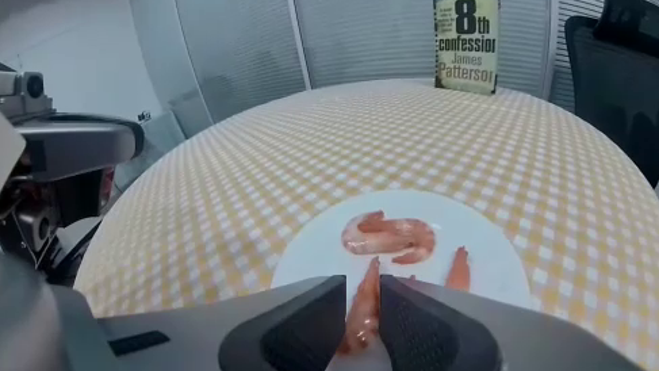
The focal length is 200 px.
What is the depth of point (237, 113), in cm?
131.7
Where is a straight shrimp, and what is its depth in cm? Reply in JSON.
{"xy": [459, 268], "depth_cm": 11.0}
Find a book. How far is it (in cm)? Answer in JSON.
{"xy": [466, 41], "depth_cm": 41.1}
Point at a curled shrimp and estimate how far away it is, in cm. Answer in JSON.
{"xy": [391, 233], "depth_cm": 14.0}
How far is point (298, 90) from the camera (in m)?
1.042
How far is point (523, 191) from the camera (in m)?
0.161
